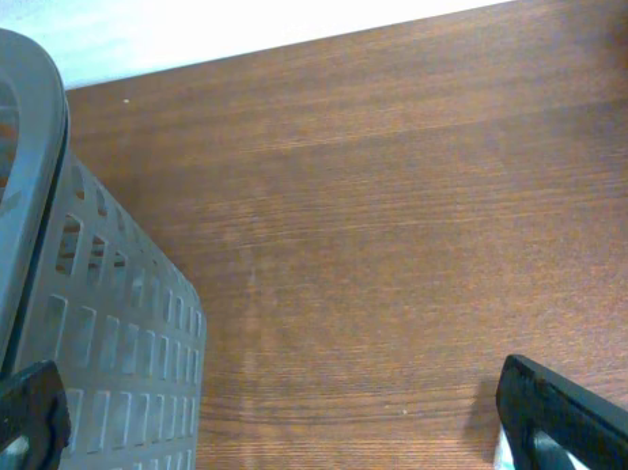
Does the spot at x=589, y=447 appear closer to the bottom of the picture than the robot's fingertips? yes
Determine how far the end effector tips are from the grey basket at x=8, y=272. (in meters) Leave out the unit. 0.101
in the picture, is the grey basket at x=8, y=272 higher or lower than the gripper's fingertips higher
